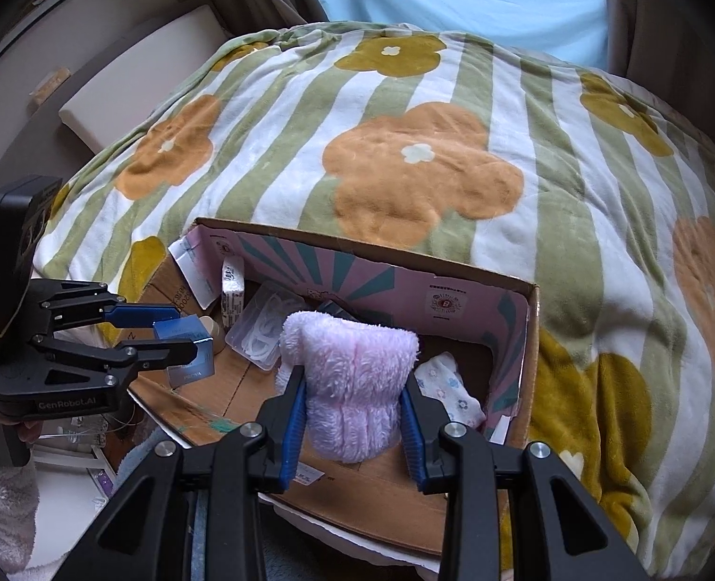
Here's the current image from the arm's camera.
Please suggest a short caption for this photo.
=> Gripper holding fluffy pink fabric
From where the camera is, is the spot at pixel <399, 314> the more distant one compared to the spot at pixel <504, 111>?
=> no
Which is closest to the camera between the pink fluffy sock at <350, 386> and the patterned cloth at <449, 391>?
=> the pink fluffy sock
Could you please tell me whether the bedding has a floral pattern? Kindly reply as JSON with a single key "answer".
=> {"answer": "yes"}
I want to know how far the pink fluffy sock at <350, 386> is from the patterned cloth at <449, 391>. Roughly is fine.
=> 0.11m
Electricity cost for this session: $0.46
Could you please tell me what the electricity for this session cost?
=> The electricity for this session cost $0.46.
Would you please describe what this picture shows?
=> A black gripper holds a fluffy pale pink item above an open cardboard box of small objects, next to a bed with striped, flowered bedding, while another gripper on the left holds a small blue item.
